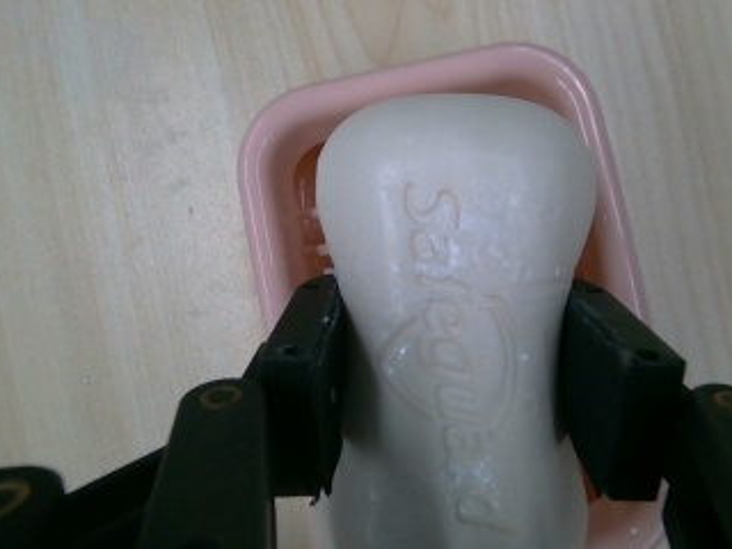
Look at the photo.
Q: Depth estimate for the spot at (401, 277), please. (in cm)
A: around 7.1 cm
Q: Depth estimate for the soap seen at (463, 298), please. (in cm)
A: around 7.0 cm
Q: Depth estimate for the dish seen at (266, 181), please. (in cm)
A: around 11.2 cm
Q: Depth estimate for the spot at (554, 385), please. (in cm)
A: around 7.8 cm
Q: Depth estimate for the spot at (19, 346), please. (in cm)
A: around 15.3 cm
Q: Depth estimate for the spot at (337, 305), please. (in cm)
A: around 8.4 cm
